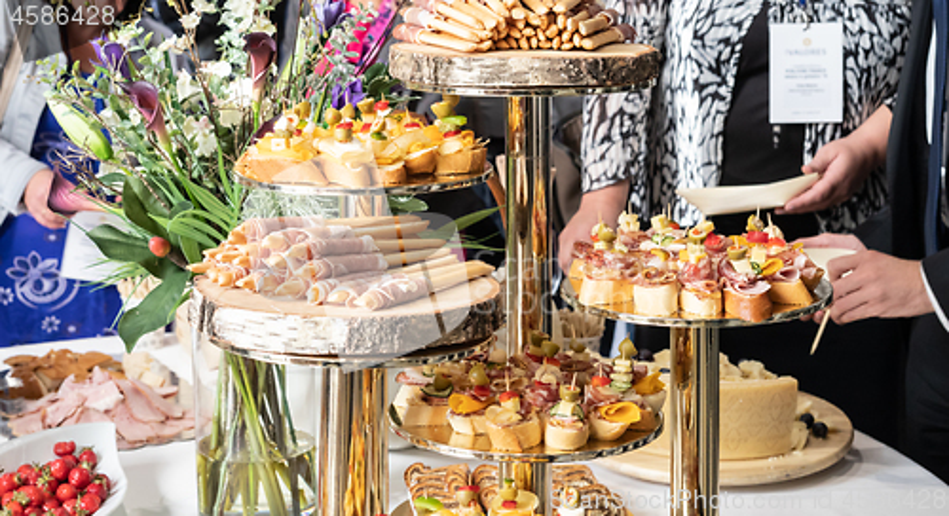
Ignoring perspective, which is bigger, the round wooden platter @ [346, 323] or the white plate @ [746, 196]? Answer in a sentence. -> If the round wooden platter @ [346, 323] and the white plate @ [746, 196] were placed side by side, the bigger would be the round wooden platter.
The white plate @ [746, 196] — depth? Answer in a sentence. -> The camera is separated from the white plate @ [746, 196] by 1.86 meters.
Distance from camera: which is greater, the round wooden platter @ [346, 323] or the bread stick @ [439, 23]? Answer in a sentence. -> Between the bread stick @ [439, 23] and the round wooden platter @ [346, 323], the one that lies farther from the camera is the bread stick.
Check whether the width of the bread stick @ [439, 23] is under 0.03 meters. (yes/no) -> yes
